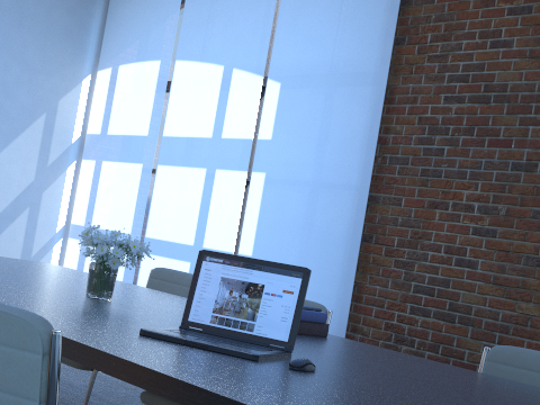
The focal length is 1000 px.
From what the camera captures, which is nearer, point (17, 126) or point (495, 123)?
point (495, 123)

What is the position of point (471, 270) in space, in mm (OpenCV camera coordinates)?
(1175, 398, 5950)

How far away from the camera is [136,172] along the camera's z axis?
8.65 metres

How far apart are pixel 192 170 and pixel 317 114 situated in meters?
1.43

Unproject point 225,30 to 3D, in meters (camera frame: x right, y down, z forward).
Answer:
(-0.36, -1.38, 8.01)

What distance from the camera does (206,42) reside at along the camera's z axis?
26.8 feet

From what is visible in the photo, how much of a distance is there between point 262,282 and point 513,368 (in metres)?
1.23

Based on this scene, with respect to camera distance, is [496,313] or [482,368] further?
[496,313]

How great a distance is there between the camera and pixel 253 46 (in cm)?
770

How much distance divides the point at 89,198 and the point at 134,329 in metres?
6.22

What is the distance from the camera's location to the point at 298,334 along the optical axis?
4049mm

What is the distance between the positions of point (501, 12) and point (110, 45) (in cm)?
434

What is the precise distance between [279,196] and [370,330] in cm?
127

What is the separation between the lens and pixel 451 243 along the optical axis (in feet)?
20.0

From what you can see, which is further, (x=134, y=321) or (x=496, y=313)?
(x=496, y=313)

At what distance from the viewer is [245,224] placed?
24.4ft

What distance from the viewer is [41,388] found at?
193cm

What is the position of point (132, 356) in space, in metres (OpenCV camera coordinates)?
(-0.34, 0.38, 2.44)

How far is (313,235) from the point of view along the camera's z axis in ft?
22.6

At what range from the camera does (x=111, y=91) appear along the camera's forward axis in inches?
362

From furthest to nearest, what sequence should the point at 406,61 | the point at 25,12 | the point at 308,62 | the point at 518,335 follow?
1. the point at 25,12
2. the point at 308,62
3. the point at 406,61
4. the point at 518,335

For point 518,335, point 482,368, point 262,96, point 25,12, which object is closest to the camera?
point 482,368

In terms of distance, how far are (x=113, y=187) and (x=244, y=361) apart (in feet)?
20.7
